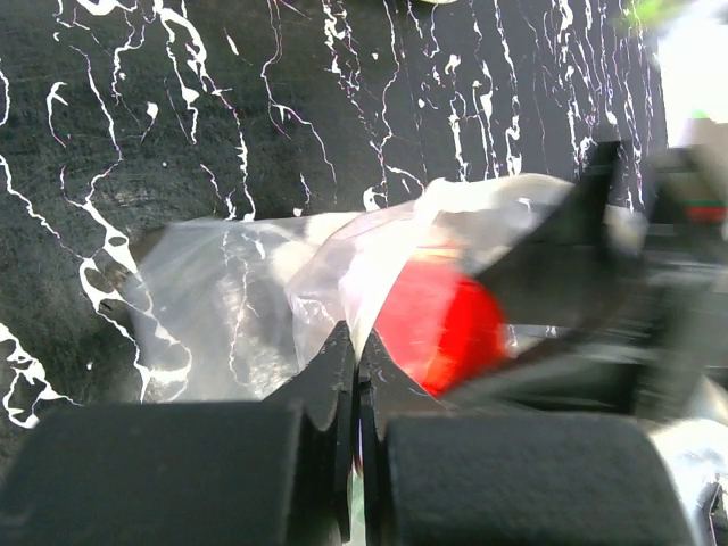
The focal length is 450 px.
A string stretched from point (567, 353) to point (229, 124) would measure 197 mm.
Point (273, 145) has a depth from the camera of 252 mm.
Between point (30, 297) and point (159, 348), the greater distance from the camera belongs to point (159, 348).
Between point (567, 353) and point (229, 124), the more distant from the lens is point (229, 124).
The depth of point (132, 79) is 207 mm.
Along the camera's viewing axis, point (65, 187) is 190 mm out.
